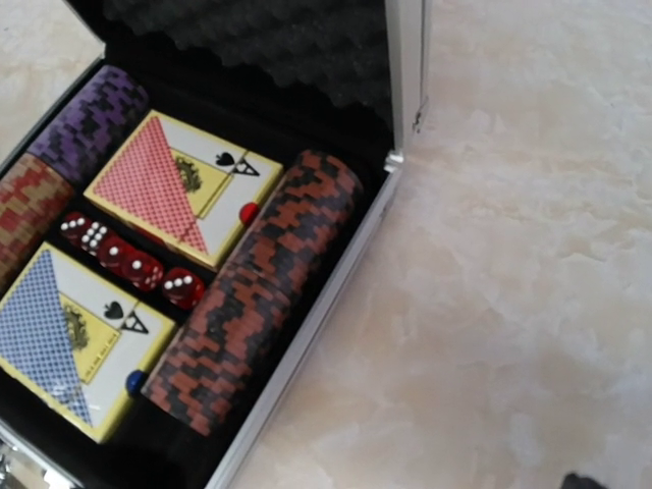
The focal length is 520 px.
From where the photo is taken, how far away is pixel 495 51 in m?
0.333

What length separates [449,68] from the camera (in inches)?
12.87

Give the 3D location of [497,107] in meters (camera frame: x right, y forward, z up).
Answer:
(0.111, 0.312, 0.086)

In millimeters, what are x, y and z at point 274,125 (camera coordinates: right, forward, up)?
(-24, 264, 61)

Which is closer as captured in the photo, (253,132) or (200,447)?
(200,447)

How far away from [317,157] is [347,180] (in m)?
0.019

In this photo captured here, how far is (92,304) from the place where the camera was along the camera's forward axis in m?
0.238

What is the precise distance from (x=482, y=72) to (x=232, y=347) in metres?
0.240

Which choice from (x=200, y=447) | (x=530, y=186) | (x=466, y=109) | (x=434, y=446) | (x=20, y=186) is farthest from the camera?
(x=466, y=109)

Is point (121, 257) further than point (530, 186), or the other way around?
point (530, 186)

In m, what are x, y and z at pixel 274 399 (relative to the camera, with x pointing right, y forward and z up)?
(-0.020, 0.215, -0.066)

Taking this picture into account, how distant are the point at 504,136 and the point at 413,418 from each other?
0.576ft

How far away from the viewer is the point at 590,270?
262 mm

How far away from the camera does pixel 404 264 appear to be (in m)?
0.269

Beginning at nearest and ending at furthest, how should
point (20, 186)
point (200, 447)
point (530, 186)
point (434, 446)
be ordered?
point (200, 447) < point (434, 446) < point (20, 186) < point (530, 186)

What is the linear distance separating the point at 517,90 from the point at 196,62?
20.1 centimetres

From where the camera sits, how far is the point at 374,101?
9.02 inches

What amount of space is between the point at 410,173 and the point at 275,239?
10.3cm

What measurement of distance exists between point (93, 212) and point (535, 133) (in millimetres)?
263

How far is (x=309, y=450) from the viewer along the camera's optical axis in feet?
0.755

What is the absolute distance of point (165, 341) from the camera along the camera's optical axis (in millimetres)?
230

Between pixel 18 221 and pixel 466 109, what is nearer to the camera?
pixel 18 221

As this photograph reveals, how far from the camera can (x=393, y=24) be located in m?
0.158
